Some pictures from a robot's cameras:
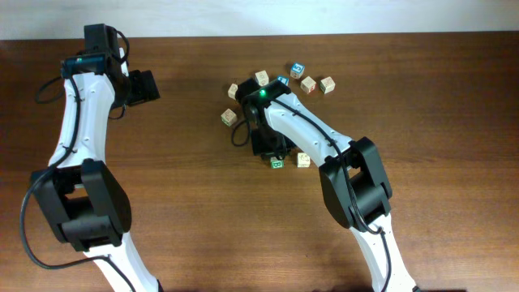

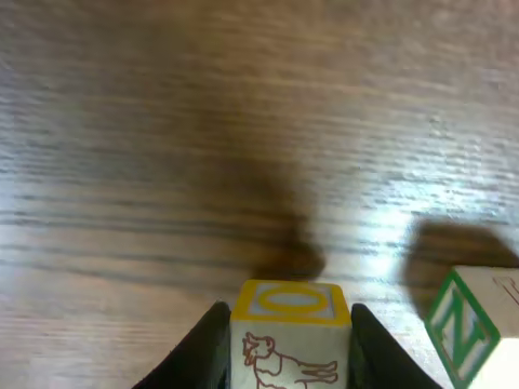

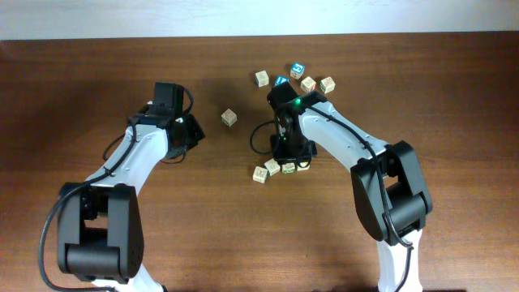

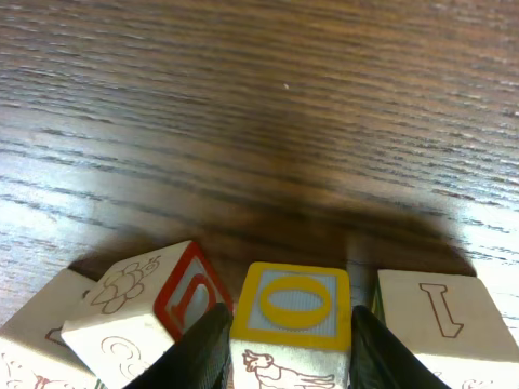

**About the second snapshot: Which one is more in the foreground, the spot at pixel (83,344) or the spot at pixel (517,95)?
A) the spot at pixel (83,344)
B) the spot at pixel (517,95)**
B)

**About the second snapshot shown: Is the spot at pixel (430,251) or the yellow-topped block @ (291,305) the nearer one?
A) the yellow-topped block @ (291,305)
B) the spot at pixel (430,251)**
A)

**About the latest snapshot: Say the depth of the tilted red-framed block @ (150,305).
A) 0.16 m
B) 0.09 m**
B)

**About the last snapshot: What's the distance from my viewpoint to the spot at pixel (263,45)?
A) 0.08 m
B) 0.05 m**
A)

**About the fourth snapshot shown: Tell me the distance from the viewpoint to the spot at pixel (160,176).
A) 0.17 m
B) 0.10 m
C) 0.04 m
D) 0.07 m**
B)

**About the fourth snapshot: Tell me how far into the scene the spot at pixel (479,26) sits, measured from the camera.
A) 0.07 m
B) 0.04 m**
A)

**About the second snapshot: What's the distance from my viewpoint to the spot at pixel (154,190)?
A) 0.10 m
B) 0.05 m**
A)

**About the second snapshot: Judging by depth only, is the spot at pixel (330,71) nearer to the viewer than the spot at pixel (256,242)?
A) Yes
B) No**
A)

